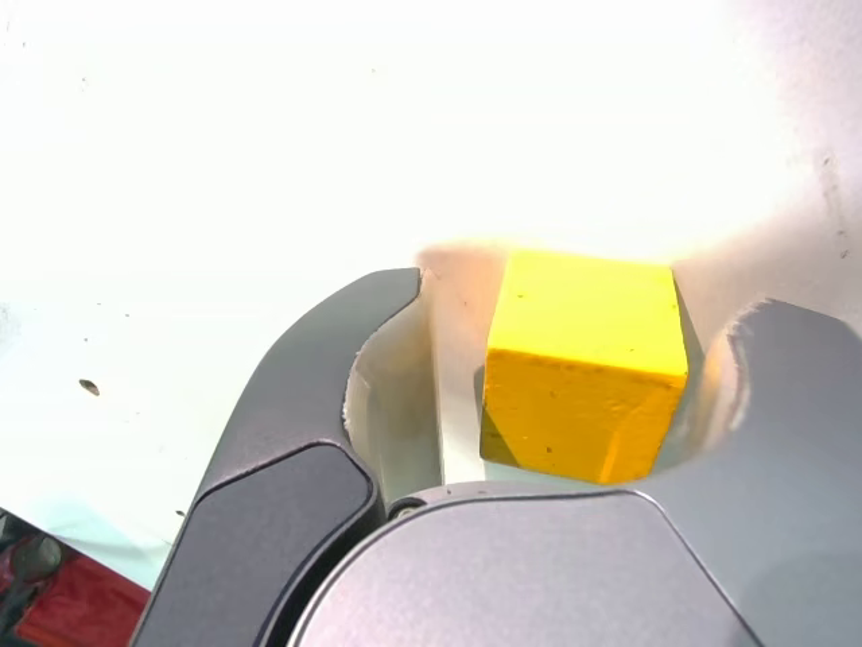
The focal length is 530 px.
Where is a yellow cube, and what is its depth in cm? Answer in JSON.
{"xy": [582, 361], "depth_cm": 10.1}
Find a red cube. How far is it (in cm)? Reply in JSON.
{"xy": [61, 605], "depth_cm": 129.7}
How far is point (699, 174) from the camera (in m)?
0.115
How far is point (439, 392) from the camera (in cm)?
17.9
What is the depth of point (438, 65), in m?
0.116
